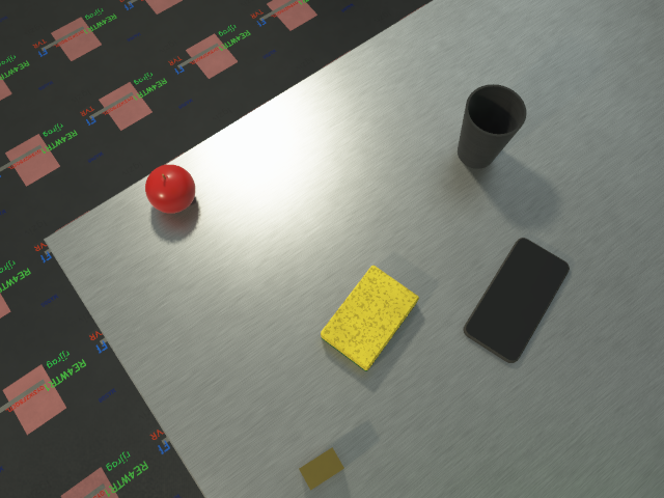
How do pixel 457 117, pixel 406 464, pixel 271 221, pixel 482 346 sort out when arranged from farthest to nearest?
pixel 457 117
pixel 271 221
pixel 482 346
pixel 406 464

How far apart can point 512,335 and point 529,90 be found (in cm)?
36.5

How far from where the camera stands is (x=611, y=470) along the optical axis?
2.229ft

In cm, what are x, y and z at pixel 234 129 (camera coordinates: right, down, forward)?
(-13.5, -16.7, 83.0)

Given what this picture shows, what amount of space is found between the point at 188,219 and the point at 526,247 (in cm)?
44.0

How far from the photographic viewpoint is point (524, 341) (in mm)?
722

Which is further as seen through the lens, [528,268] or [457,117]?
[457,117]

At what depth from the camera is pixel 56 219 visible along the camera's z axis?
1.62 metres

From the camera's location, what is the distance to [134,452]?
141.1cm

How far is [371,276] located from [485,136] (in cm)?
21.8

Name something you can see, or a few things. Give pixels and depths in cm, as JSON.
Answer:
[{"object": "block", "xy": [321, 468], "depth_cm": 64.2}, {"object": "phone", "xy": [516, 300], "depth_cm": 74.0}, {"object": "cup", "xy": [491, 117], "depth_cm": 78.7}, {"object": "sponge", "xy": [369, 317], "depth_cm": 71.2}]

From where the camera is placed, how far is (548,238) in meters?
0.78

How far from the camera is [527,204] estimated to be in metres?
0.79

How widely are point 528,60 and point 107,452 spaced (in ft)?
4.07

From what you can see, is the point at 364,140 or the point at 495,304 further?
the point at 364,140

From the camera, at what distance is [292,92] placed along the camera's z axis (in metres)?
0.85

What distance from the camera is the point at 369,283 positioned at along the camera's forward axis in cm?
72.7

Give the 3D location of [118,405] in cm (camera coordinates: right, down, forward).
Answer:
(-51.9, 38.0, 144.8)
